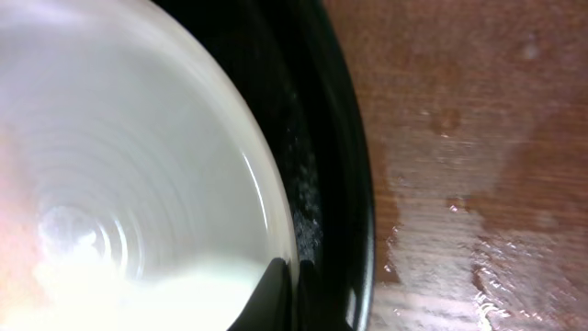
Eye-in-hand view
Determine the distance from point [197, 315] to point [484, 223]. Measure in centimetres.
approx 12.1 centimetres
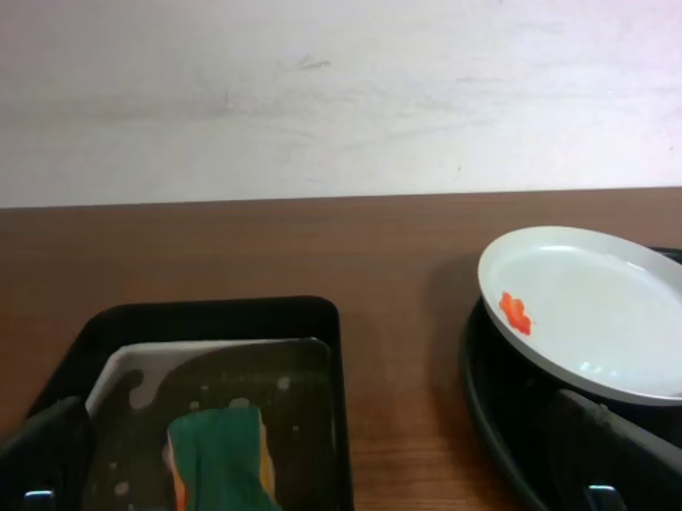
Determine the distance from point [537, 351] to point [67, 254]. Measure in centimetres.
approx 49.7 centimetres
